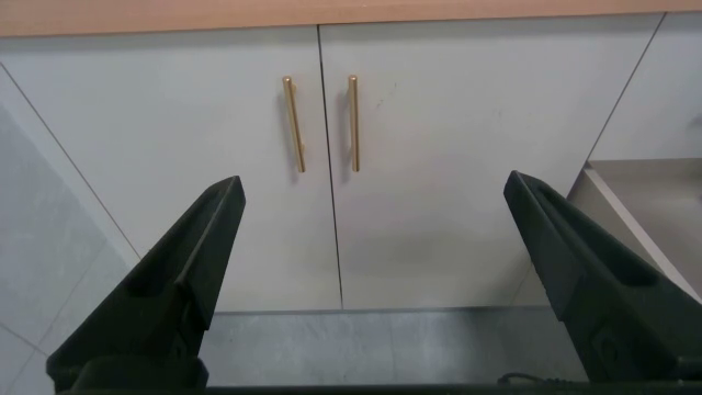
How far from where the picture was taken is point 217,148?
516mm

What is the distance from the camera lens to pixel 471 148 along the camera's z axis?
1.663ft

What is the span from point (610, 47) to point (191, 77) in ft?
1.610

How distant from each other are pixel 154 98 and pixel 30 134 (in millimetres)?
206

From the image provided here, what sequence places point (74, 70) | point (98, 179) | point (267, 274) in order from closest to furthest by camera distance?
point (74, 70) → point (98, 179) → point (267, 274)

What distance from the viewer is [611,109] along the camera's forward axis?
45.3cm

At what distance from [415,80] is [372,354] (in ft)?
2.036

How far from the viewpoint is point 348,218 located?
62.2 centimetres

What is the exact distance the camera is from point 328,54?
416 millimetres

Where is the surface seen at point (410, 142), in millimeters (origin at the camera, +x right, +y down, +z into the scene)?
(88, -83, 504)

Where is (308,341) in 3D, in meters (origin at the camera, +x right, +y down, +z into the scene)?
(-0.091, 0.327, 0.826)

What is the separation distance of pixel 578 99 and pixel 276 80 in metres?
0.377

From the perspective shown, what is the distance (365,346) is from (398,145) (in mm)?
518

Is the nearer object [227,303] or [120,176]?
[120,176]

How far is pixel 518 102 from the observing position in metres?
0.451

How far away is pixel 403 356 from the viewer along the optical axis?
0.807 metres

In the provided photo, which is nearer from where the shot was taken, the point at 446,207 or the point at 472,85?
the point at 472,85

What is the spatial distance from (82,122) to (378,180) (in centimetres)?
42.4

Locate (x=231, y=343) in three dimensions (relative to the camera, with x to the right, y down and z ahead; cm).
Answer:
(-26.8, 33.1, 82.2)

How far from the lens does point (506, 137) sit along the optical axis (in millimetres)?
490

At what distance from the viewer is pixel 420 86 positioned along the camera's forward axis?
0.444 metres

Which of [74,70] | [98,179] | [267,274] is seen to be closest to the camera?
[74,70]

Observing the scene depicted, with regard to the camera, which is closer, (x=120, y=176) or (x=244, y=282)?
(x=120, y=176)
